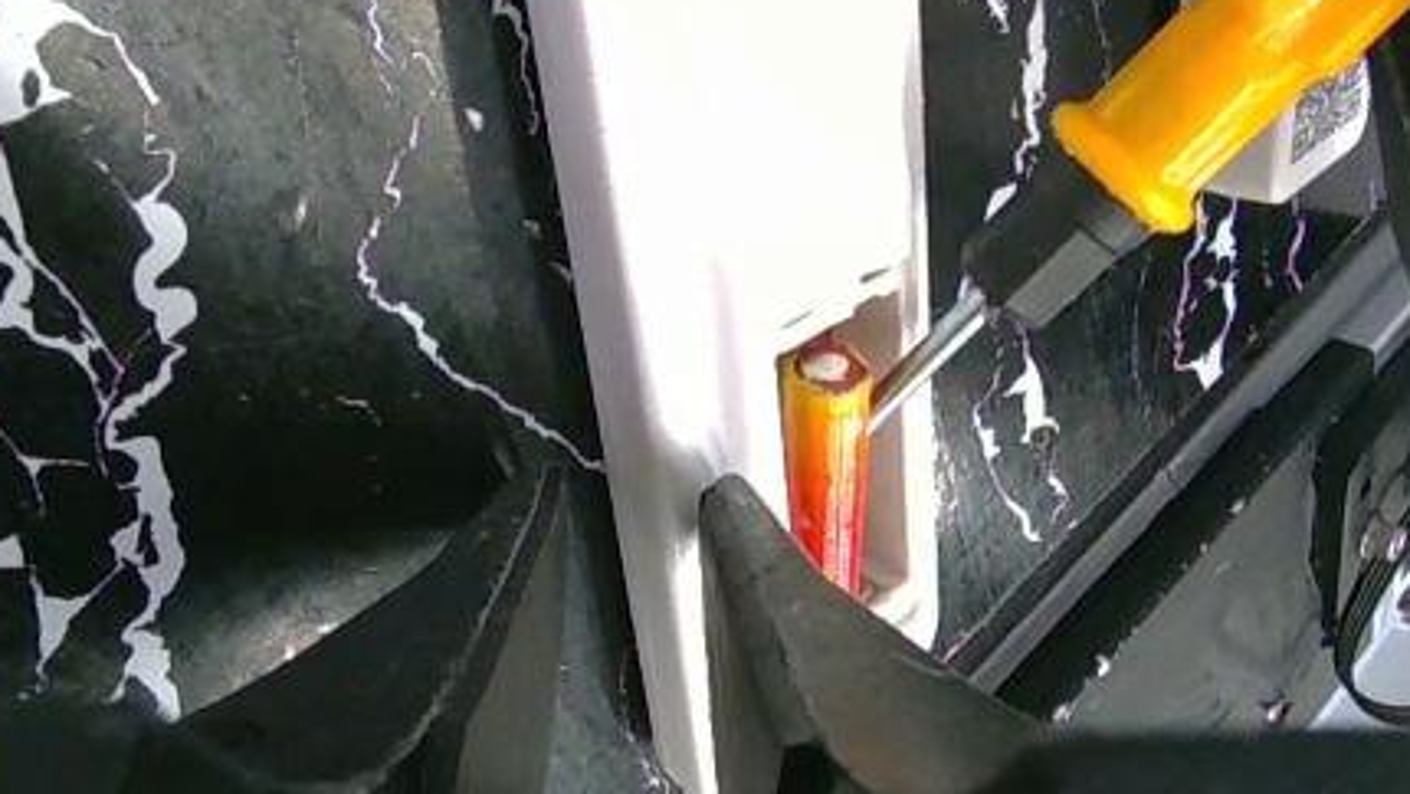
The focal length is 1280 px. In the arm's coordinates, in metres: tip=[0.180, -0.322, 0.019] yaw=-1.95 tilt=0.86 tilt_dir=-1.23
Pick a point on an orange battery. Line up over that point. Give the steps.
Orange battery: at (824, 385)
Going straight down, the gripper lands at: (627, 499)
Error right in the picture ≈ 0.025 m
Error up in the picture ≈ 0.010 m
Picture right, in the arm's axes = (cos(yaw), sin(yaw)) = (cos(-1.95), sin(-1.95)) = (-0.370, -0.929)
Picture up, in the arm's axes = (-sin(yaw), cos(yaw)) = (0.929, -0.370)
Move = error right · picture right + error up · picture up = 0.025 · (-0.370, -0.929) + 0.010 · (0.929, -0.370) = (0.000, -0.027) m
New position = tip + move = (0.180, -0.322) + (0.000, -0.027) = (0.180, -0.349) m
Distance to move = √(0.000² + (-0.027)²) = 0.027 m
Already lined up (within 0.02 m)? 0.027 ≥ 0.02, so no
